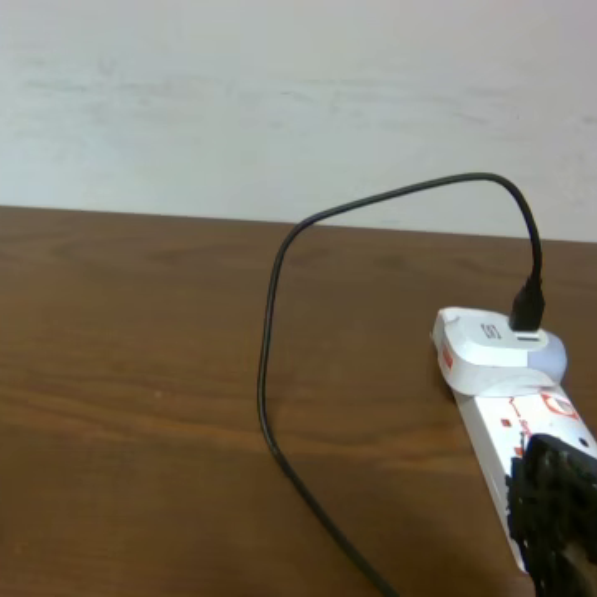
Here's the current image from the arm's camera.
1. How far is the white adapter at (503, 365) from the end effector fingertips? No need to be exact.
284 millimetres
